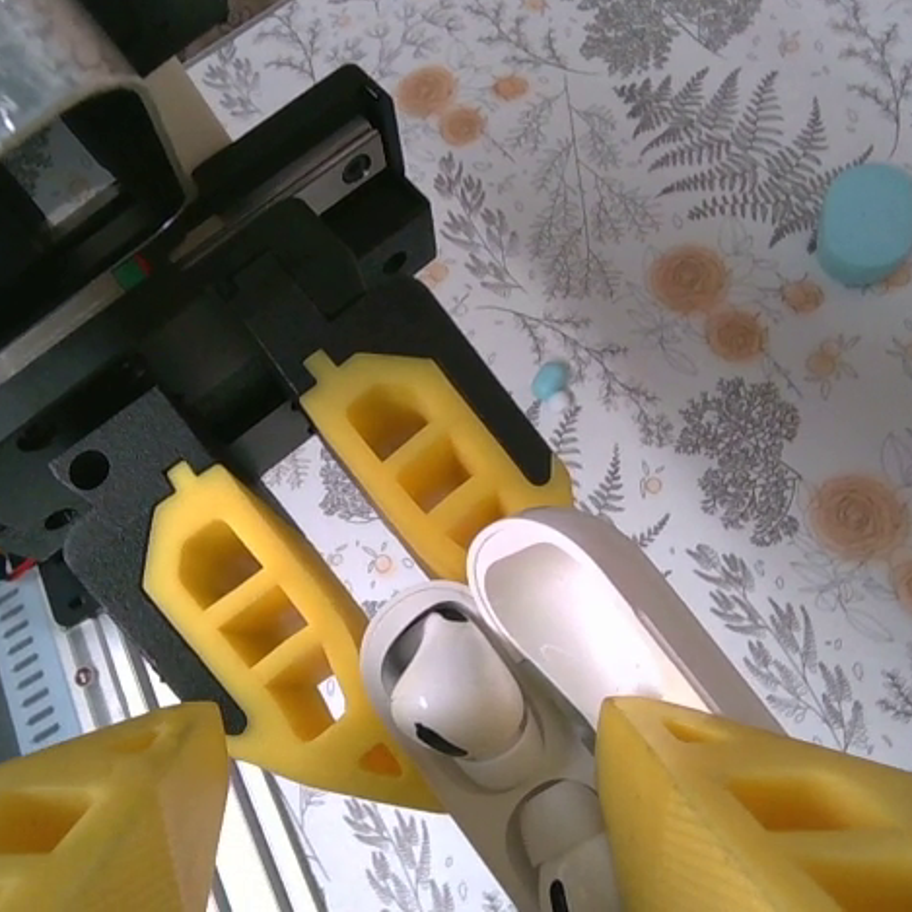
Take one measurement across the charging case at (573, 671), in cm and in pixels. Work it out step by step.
Actual span ~ 4.0 cm
Edges: (428, 780), (677, 595)
Apparent span = sqrt((677 - 428)**2 + (780 - 595)**2) = 310 px
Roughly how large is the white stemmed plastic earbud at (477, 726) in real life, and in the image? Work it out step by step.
Actual span ~ 2.1 cm
Edges: (416, 650), (521, 781)
Apparent span = sqrt((521 - 416)**2 + (781 - 650)**2) = 168 px
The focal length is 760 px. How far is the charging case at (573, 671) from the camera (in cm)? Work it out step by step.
Distance from the camera = focal length * actual span / apparent span = 760 * 4.0 / 310 = 9.8 cm
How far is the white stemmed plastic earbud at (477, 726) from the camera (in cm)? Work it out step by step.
Distance from the camera = focal length * actual span / apparent span = 760 * 2.1 / 168 = 9.5 cm
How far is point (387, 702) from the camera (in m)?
0.10
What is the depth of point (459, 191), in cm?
46.3
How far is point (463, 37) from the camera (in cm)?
50.1
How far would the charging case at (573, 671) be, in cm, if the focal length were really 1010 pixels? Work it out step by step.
Distance from the camera = focal length * actual span / apparent span = 1010 * 4.0 / 310 = 13.0 cm
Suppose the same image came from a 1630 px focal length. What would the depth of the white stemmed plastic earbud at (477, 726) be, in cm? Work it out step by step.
Distance from the camera = focal length * actual span / apparent span = 1630 * 2.1 / 168 = 20.4 cm
